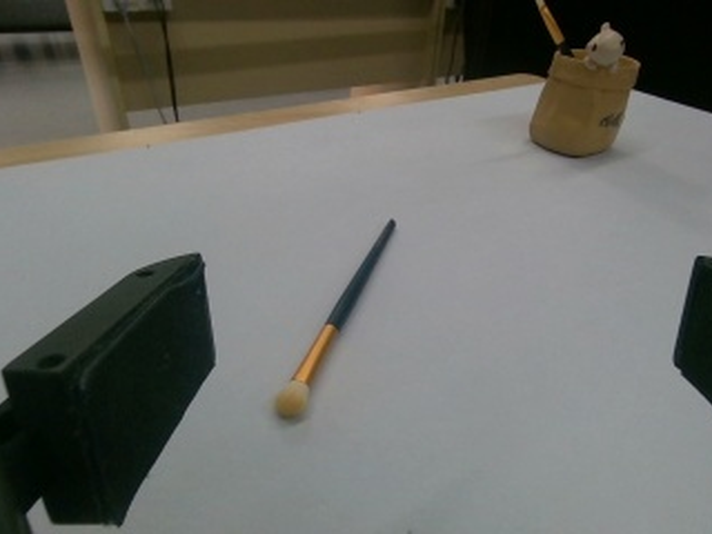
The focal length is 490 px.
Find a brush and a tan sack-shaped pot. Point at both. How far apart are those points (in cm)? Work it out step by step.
Brush: at (294, 394), depth ≈ 18.2 cm
Tan sack-shaped pot: at (579, 116), depth ≈ 40.9 cm
Difference in the image plane ≈ 26.3 cm
Depth difference = 40.9 − 18.2 = 22.7 cm
Distance = √(difference in the image plane² + depth difference²) = √(26.3² + 22.7²) = 34.7 cm
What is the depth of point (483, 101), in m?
0.552
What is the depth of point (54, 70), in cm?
279.7
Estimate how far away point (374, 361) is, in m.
0.211
